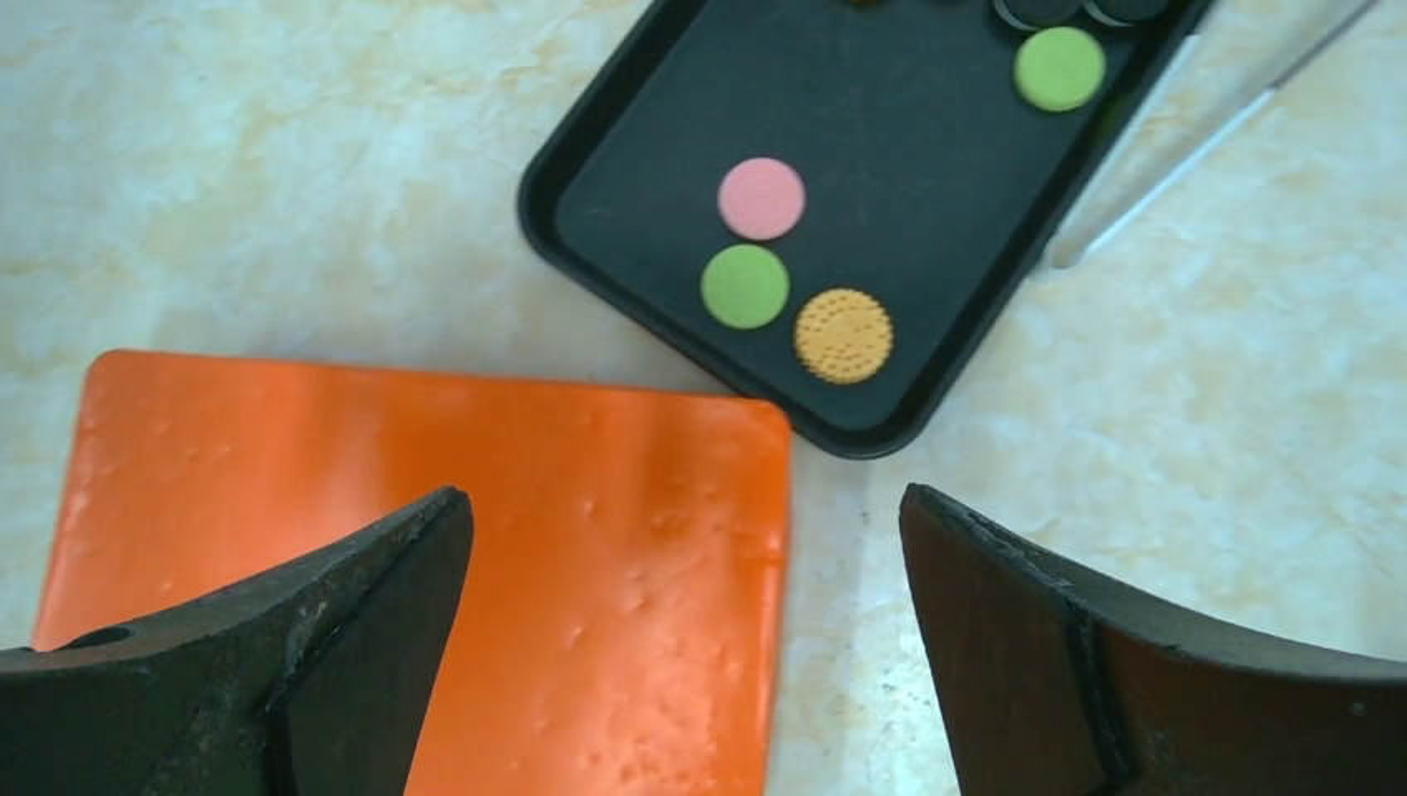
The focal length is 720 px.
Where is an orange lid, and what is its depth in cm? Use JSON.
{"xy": [246, 456], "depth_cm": 31.1}
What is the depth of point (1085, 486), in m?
0.358
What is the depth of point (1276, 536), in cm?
35.1
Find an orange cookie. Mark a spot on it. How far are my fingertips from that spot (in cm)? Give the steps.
Where the fingertips would meet: pixel (684, 501), depth ≈ 14.9 cm
Orange cookie: pixel (842, 322), depth ≈ 36.4 cm
Forward = object depth − fingertip depth = 36.4 − 14.9 = 21.5 cm
Right of the fingertips ≈ 7.4 cm
Down from the fingertips ≈ -6.1 cm
Straight-line distance = √(forward² + right² + down²) = √(21.5² + 7.4² + (-6.1)²) = 23.5 cm
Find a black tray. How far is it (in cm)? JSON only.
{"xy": [861, 92], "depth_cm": 39.2}
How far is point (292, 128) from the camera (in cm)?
40.5
